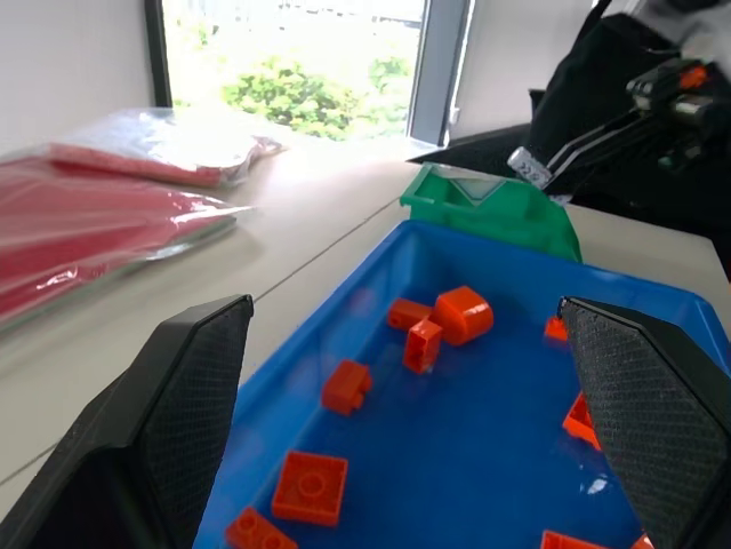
Q: I need to know if pixel (x=500, y=223) is closer than 20 cm to the camera. Return a boolean.
A: false
Q: Give me the depth of pixel (x=207, y=466). Use cm.
A: 7.3 cm
Q: Give the 3D distance separating pixel (x=395, y=289) and pixel (x=358, y=412). Use cm.
A: 13.3 cm
Q: What's the range from the camera to pixel (x=66, y=317) in cm?
A: 32.1 cm
Q: Give me the depth of pixel (x=395, y=289). Use cm.
A: 37.4 cm
Q: what is distance of pixel (x=715, y=281) to the camera
Use cm.
A: 43.8 cm
Q: Does pixel (x=119, y=228) fall at a range of less than 60 cm from the camera? Return a boolean.
A: true
